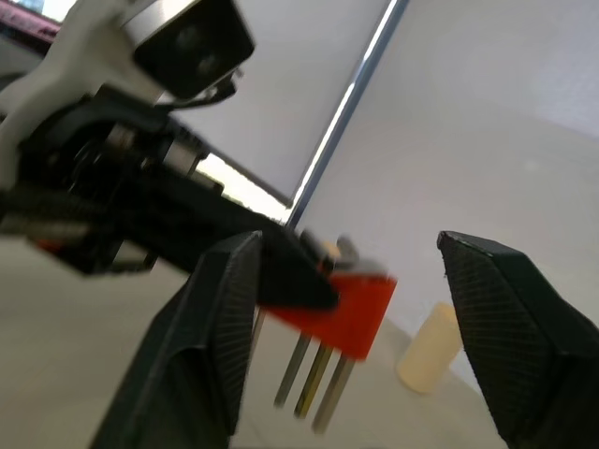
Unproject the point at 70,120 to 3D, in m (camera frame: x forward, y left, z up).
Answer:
(0.113, 0.070, 0.031)

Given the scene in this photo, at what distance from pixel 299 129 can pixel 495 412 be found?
1.042 m

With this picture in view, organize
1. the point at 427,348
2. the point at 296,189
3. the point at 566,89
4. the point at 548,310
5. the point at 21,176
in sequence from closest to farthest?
the point at 548,310 → the point at 21,176 → the point at 427,348 → the point at 566,89 → the point at 296,189

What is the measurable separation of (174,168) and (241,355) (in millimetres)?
68

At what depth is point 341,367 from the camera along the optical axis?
13.6 centimetres

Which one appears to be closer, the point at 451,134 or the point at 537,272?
the point at 537,272

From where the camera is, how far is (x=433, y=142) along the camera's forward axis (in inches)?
34.44

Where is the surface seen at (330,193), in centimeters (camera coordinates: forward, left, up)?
(104.8, -9.6, 8.1)

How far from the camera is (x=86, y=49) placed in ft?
0.402

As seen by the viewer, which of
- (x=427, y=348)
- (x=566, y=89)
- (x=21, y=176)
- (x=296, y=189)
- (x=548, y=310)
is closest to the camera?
(x=548, y=310)

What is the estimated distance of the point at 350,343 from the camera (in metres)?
0.122

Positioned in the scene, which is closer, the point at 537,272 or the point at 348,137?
the point at 537,272

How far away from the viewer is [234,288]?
7.3 cm

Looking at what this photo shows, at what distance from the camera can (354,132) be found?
1.009 meters

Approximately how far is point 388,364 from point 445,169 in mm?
527

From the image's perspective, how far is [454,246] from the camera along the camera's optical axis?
0.094 metres

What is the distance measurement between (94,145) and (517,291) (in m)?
0.119

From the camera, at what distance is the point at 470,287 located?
0.274ft

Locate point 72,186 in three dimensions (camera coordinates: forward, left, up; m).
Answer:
(0.112, 0.069, 0.011)

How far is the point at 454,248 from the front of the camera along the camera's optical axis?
94 mm

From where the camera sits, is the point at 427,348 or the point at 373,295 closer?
the point at 373,295

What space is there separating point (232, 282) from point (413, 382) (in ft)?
1.576

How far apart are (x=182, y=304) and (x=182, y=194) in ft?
0.183
